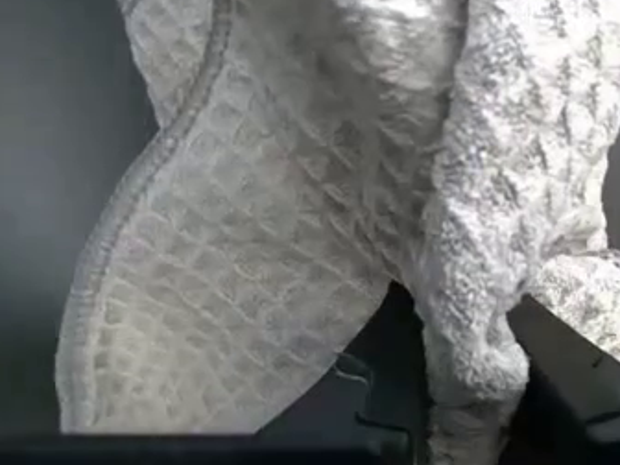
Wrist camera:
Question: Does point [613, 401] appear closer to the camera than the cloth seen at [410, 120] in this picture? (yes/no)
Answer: yes

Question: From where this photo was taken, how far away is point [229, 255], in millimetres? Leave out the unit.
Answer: 121

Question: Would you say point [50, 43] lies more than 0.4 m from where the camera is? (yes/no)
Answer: no

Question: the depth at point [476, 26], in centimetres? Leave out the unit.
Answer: 8

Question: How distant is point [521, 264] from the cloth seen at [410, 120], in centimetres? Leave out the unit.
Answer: 3

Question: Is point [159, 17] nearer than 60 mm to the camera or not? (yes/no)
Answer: no

